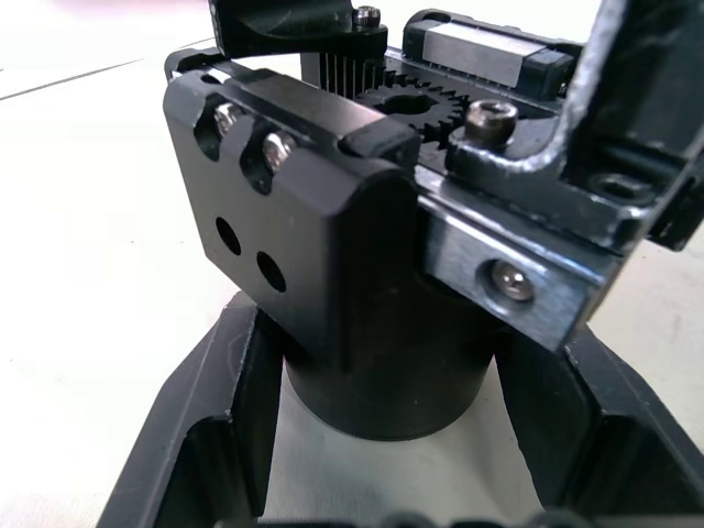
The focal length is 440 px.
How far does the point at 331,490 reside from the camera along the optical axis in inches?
3.44

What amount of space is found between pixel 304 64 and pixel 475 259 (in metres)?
0.05

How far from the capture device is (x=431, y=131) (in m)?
0.06

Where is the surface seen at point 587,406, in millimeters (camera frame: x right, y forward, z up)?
(33, 60, -20)

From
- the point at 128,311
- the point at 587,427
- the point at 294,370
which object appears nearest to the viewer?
the point at 587,427

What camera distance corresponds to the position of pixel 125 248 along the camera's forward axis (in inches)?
5.25

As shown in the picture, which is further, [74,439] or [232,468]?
[74,439]

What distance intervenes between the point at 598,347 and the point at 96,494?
0.10m

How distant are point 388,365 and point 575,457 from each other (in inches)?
1.20

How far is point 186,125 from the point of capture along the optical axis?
0.207ft

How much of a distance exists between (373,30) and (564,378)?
6.5cm

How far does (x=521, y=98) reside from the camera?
67 millimetres

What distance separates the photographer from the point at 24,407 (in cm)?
9.6

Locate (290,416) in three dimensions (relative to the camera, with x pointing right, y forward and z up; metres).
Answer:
(-0.014, 0.095, -0.034)

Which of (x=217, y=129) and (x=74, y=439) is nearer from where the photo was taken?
(x=217, y=129)

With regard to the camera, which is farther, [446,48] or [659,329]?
[659,329]

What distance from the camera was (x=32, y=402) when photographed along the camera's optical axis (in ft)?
0.32

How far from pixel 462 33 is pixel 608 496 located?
77 millimetres

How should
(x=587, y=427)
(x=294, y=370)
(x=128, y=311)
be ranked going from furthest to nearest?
(x=128, y=311), (x=294, y=370), (x=587, y=427)

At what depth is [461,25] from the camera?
7.7 cm

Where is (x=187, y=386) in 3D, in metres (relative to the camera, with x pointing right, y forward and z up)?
(-0.024, 0.062, -0.018)

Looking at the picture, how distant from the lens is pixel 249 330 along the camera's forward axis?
0.07 meters

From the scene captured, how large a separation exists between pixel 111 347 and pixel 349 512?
0.228 ft
